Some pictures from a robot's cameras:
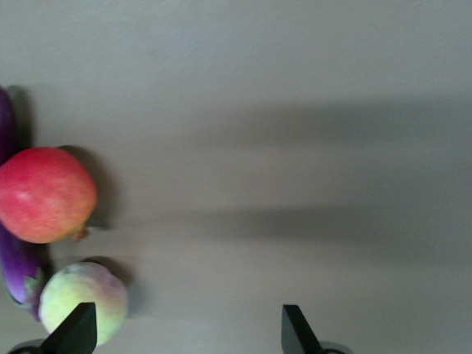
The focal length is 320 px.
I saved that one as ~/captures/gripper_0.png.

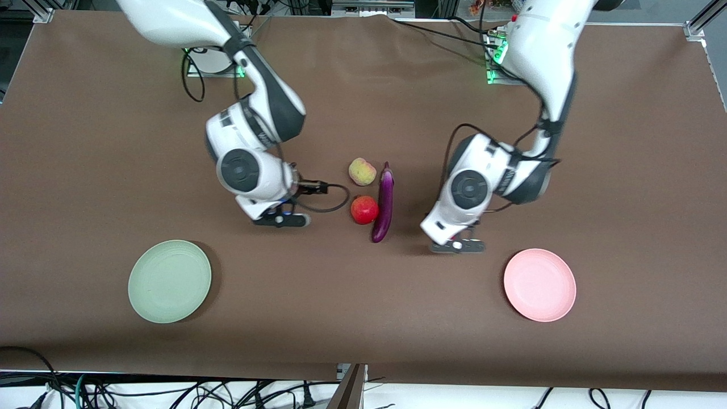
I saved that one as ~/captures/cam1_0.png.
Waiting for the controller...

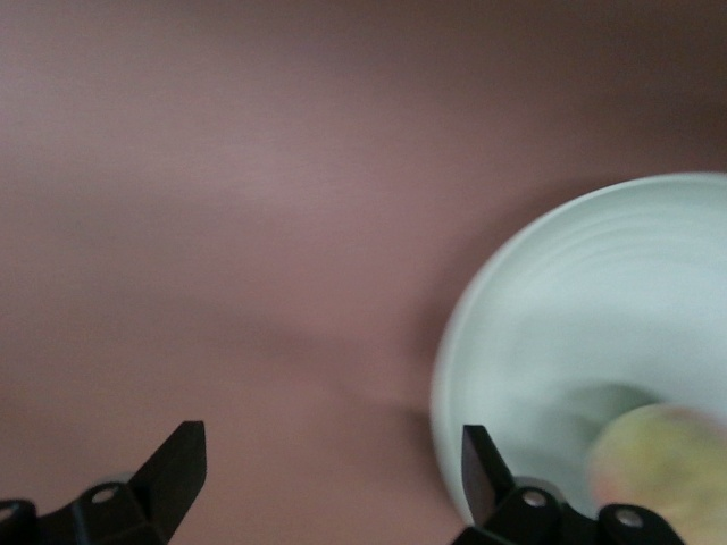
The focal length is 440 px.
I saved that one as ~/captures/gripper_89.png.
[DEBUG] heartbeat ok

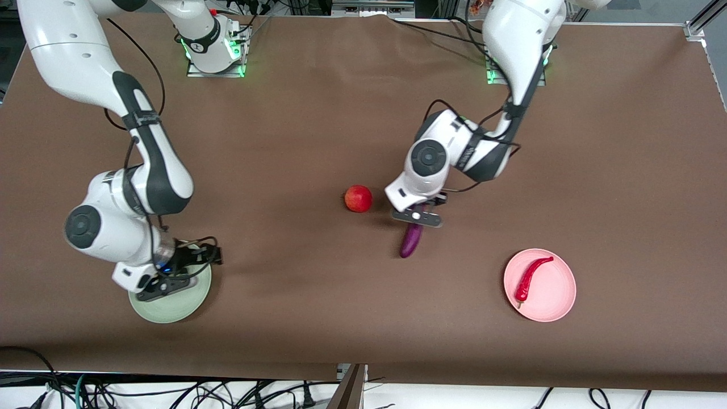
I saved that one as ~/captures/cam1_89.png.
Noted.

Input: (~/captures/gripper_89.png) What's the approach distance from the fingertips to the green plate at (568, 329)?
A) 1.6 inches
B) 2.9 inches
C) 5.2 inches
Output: B)
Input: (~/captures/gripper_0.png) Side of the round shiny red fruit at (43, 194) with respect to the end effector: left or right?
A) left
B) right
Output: A)
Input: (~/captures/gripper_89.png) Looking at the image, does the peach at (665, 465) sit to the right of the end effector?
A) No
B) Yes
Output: B)
